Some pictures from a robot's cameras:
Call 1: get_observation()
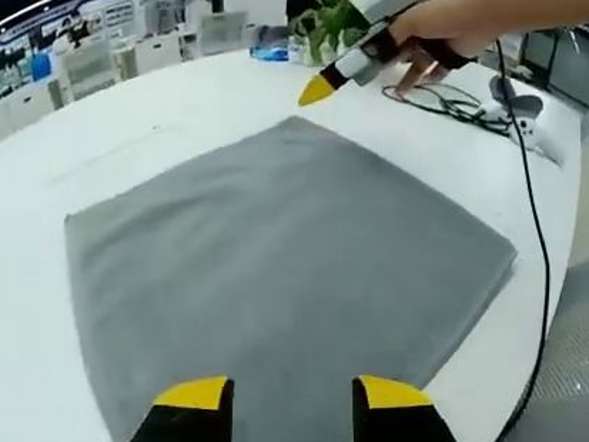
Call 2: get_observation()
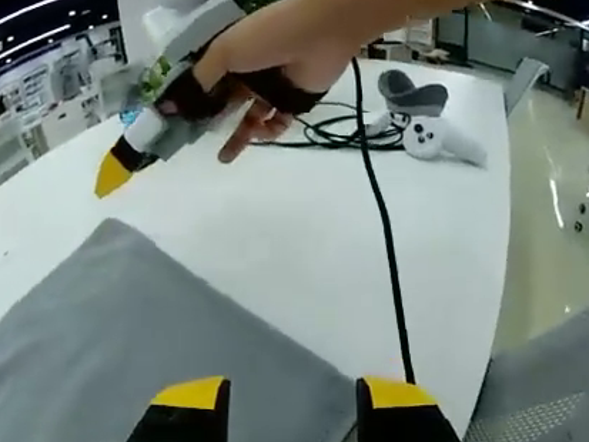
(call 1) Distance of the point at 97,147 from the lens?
about 45.4 cm
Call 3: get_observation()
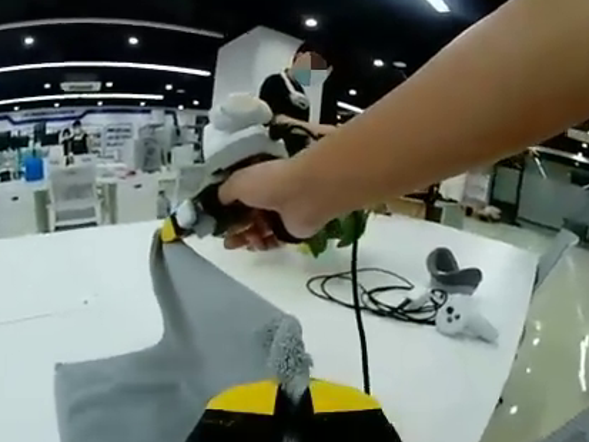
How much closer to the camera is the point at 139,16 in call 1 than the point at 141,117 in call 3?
287.9 cm
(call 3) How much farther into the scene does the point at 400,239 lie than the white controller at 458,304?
about 65.2 cm
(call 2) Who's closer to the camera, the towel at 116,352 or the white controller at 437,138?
the towel
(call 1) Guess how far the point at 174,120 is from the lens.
about 50.8 cm
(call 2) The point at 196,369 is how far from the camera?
about 19.2 cm
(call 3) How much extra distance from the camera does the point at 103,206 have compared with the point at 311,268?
about 158.3 cm
